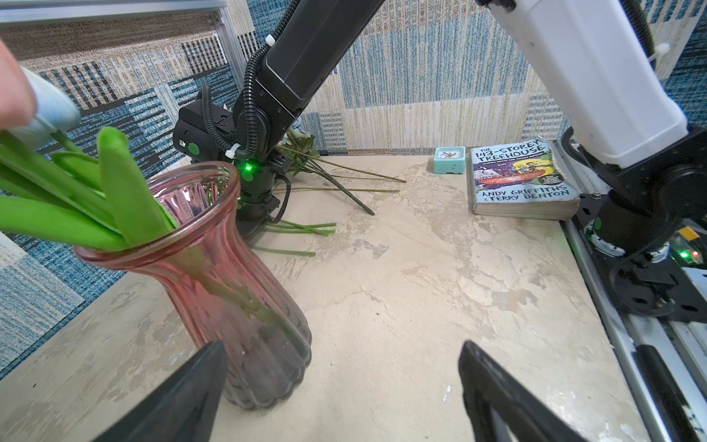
Question: If crop_x is updated from the book's center x to the pink vase's center x, does the crop move toward the left or right?
Answer: Left.

Question: Leaving out the nearer of the pink vase and the book to the camera, is the pink vase the one left?
Answer: No.

Question: If you listed the objects in the order a Hebrew reader scans a line, which comes first, the book or the pink vase?
Answer: The book.

Question: If you index the photo as a matrix with rows counted from the top, does the book sit in an earlier row than the pink vase?
Answer: Yes.

